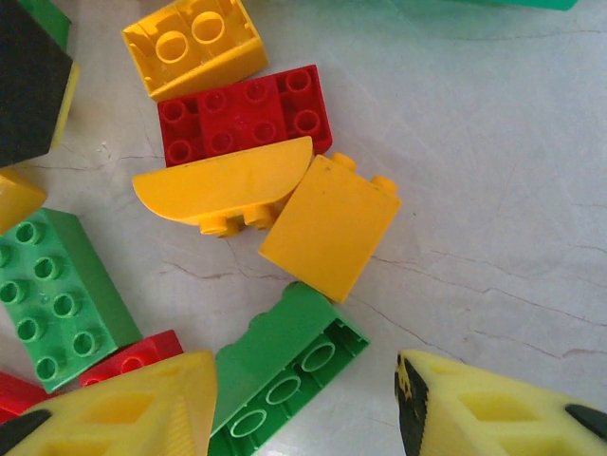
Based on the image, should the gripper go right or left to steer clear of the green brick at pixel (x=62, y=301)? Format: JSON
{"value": "right"}

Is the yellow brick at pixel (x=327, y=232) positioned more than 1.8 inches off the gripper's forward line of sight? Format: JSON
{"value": false}

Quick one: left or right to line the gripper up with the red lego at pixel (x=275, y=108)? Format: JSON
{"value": "left"}

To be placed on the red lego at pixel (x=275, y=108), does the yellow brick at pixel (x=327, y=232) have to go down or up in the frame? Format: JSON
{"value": "up"}

